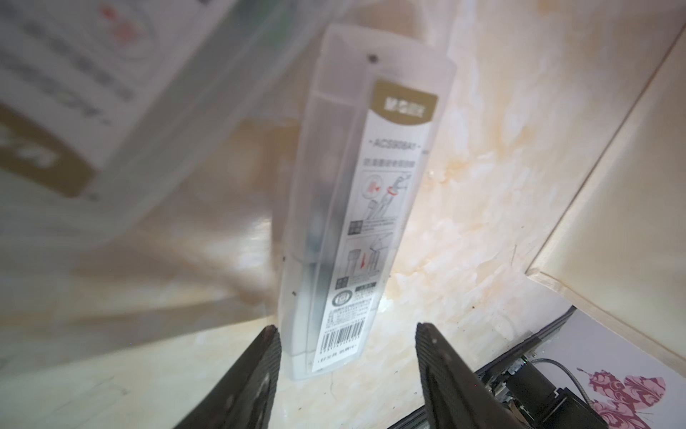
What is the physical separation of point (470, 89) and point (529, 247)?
7.66 inches

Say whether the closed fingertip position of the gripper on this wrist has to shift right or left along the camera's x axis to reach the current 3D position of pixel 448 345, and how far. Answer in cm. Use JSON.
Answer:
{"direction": "right", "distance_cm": 3.4}

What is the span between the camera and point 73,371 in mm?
74

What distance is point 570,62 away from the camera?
128 mm

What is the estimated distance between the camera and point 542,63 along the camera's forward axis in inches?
4.58

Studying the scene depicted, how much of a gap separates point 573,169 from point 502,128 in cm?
12.6

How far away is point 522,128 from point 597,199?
0.157 m

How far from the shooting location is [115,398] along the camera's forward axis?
8.6 centimetres

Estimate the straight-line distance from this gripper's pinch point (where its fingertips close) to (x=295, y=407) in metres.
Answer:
0.094

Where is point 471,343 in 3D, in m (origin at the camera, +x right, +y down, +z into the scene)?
(0.150, 0.154, 0.287)

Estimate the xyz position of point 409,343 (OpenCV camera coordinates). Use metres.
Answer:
(0.052, 0.104, 0.195)

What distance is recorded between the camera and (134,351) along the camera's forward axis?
8.1 cm

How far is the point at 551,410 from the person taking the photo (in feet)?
1.280

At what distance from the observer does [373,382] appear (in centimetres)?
19.5

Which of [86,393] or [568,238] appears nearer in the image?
[86,393]

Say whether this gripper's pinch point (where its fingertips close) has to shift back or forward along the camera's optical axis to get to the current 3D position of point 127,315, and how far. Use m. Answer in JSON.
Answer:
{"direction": "back", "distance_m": 0.021}

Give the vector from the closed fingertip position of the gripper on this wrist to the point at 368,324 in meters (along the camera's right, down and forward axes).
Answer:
(0.011, 0.005, 0.025)

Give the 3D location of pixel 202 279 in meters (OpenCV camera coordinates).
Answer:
(-0.048, 0.023, 0.080)

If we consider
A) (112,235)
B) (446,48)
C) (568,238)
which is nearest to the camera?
(112,235)

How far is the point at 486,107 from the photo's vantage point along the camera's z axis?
11.2cm

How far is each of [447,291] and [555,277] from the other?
153 millimetres

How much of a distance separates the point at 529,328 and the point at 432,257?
434 millimetres

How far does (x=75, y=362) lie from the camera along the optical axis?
7.3 centimetres

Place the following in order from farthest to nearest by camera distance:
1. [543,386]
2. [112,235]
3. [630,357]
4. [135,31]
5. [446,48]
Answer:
[630,357] > [543,386] > [446,48] > [112,235] > [135,31]

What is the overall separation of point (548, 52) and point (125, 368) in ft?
0.703
